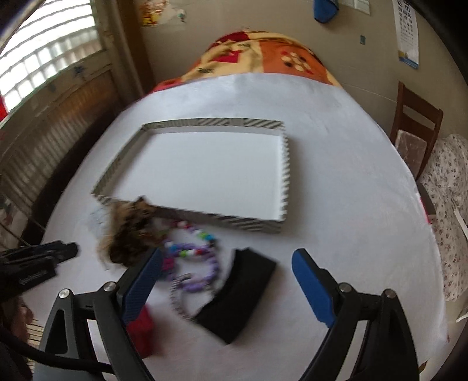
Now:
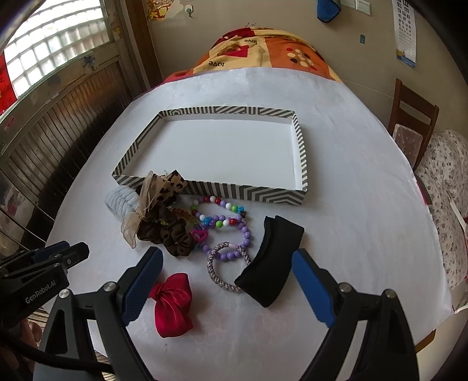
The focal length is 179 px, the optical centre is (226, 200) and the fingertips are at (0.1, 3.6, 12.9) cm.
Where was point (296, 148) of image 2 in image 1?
[280, 165]
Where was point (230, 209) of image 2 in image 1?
[200, 236]
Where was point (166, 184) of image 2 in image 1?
[131, 211]
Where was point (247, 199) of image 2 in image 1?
[219, 226]
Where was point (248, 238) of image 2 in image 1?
[215, 269]
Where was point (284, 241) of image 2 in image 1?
[250, 278]
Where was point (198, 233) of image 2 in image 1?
[164, 261]
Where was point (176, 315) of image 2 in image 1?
[138, 340]
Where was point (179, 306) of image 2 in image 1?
[141, 333]
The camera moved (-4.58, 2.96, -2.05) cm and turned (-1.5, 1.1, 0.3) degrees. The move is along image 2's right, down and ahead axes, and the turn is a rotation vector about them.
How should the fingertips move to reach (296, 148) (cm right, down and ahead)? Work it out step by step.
Match in image 1: (280, 165)
Lens distortion: too large to triangulate
Estimated depth ≈ 30.7 cm
Right of the camera ≈ 13.1 cm
Down from the camera ≈ -9.6 cm
From the fingertips = (right, down, depth) − fingertips = (13.1, -9.6, 30.7) − (0.1, 3.6, 12.9) = (13.0, -13.2, 17.8) cm
Would closing now pinch that exact spot? no
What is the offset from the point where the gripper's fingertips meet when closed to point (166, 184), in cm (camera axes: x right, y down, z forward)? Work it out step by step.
Match in image 1: (131, 211)
Lens distortion: too large to triangulate
Estimated depth ≈ 20.7 cm
Right of the camera ≈ -7.2 cm
Down from the camera ≈ -1.9 cm
From the fingertips = (right, down, depth) − fingertips = (-7.2, -1.9, 20.7) − (0.1, 3.6, 12.9) = (-7.3, -5.5, 7.8) cm
Would closing now pinch that exact spot? no
